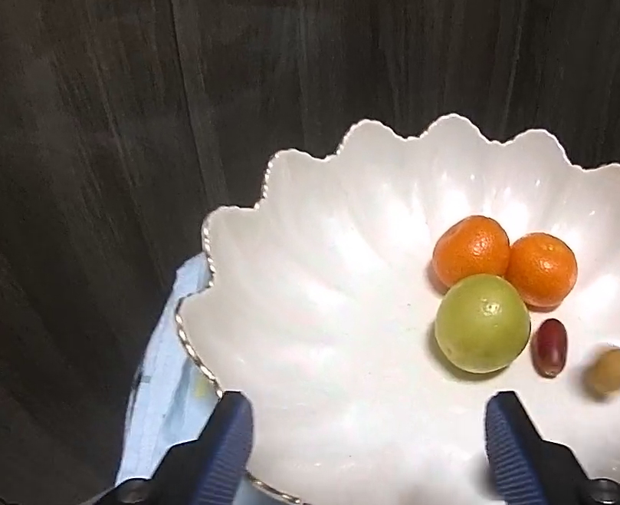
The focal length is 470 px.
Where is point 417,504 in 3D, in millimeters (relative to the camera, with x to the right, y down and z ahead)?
(43, 106, 174)

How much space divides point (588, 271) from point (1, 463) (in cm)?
60.5

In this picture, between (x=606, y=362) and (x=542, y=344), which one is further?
(x=542, y=344)

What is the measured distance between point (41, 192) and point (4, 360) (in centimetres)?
17.2

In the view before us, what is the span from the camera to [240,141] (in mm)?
405

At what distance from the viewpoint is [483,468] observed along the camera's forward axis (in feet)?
0.619

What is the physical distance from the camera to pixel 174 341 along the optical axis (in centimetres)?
25.2

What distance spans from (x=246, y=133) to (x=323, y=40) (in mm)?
108

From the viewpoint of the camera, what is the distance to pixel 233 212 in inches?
9.48

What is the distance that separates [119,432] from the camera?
513mm

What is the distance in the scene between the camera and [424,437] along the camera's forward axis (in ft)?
0.668

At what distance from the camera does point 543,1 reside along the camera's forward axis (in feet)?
1.551

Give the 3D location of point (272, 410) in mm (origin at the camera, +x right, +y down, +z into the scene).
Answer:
(-17, 67, 194)

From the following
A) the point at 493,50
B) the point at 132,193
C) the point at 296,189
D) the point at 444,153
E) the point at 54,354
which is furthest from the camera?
the point at 493,50

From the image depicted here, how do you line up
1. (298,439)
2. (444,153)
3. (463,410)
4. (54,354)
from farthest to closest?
1. (54,354)
2. (444,153)
3. (463,410)
4. (298,439)

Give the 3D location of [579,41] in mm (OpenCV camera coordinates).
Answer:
(313, -261, 456)

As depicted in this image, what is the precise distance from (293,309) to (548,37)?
49.2 centimetres

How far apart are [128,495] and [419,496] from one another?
0.477 feet

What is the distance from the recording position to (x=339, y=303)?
0.870 feet

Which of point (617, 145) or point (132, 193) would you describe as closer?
point (132, 193)

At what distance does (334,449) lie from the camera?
195mm

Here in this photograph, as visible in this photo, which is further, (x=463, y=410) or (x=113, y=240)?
(x=113, y=240)

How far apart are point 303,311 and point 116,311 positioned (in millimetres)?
251
